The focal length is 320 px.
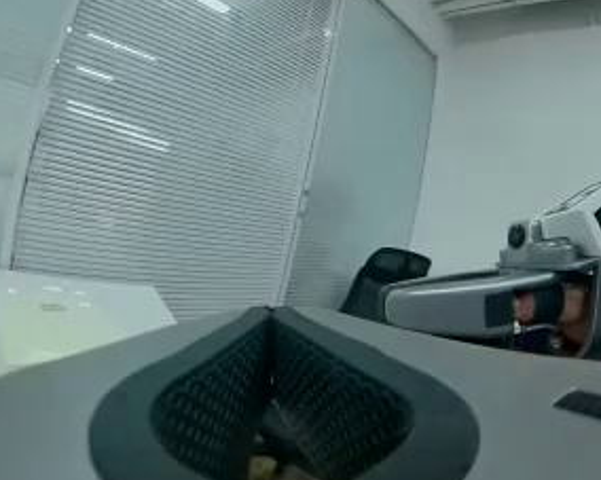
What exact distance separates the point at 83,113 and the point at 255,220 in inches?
28.95

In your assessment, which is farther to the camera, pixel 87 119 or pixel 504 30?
pixel 504 30

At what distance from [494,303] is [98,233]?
101.8cm

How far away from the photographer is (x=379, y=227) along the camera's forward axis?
1.834 m

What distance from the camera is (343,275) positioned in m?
1.719

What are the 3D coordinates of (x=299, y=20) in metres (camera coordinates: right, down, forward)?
(0.014, -0.925, 1.143)

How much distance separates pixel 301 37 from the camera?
1173 millimetres

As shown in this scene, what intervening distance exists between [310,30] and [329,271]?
3.776 feet

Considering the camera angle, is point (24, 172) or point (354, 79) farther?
point (354, 79)

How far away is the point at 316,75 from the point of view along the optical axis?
4.195 feet

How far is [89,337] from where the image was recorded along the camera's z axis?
625mm

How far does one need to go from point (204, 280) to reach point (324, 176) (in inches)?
27.45

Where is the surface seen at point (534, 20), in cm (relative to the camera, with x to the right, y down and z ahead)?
(163.7, -135.0, 157.8)

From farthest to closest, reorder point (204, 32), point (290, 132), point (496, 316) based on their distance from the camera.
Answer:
point (290, 132)
point (204, 32)
point (496, 316)

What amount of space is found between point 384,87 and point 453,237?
3.363ft

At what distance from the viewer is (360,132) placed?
60.72 inches

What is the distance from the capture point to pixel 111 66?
0.754 metres

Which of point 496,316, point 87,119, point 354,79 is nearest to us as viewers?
point 496,316

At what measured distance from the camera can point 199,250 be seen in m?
1.134

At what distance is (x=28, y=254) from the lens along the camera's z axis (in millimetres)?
759

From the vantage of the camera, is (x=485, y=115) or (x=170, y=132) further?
(x=485, y=115)

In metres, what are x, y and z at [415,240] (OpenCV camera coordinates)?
(0.758, 0.017, 2.104)

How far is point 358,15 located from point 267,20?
0.598 m
